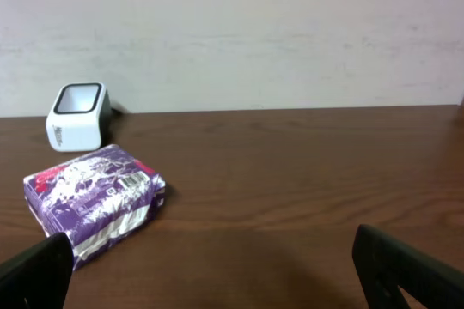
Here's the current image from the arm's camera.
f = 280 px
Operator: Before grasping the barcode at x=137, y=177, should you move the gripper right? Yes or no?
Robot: No.
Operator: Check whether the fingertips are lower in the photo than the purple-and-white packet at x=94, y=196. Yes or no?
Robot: Yes.
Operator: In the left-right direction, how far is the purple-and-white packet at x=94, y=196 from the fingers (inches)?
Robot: 4.5 inches to the left.
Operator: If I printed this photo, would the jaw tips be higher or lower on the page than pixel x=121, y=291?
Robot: Higher.
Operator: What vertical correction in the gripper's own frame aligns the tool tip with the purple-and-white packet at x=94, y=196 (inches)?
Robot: 3.4 inches down.
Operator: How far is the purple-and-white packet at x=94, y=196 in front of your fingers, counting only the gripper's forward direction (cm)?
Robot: 16.5 centimeters.
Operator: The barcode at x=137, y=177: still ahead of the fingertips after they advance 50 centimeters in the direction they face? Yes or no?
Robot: No.
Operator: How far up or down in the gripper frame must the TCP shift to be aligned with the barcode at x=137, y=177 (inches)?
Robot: 3.2 inches down.
